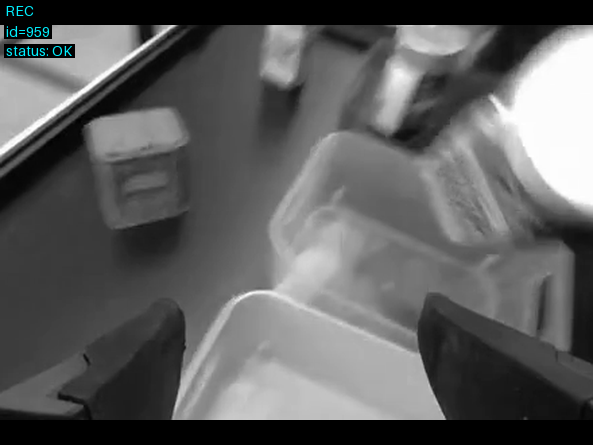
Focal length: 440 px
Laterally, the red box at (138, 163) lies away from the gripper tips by 10.0 centimeters to the left.
